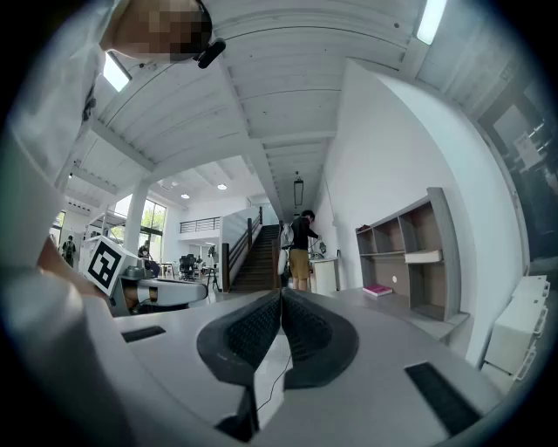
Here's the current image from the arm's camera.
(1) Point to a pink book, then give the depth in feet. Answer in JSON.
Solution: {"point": [378, 289], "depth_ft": 3.0}
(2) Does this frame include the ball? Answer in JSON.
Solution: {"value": false}
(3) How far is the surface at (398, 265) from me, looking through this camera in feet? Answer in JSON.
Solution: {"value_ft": 2.5}
